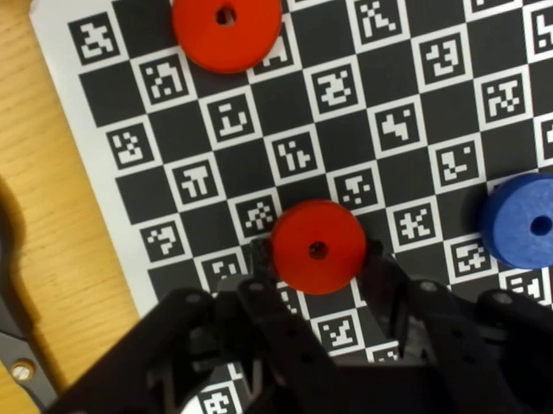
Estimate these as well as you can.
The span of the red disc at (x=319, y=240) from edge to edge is 3.5 centimetres.
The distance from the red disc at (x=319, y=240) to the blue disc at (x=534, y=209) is 8.1 centimetres.
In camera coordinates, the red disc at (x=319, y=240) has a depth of 15.8 centimetres.
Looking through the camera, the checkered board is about 15.8 centimetres away.
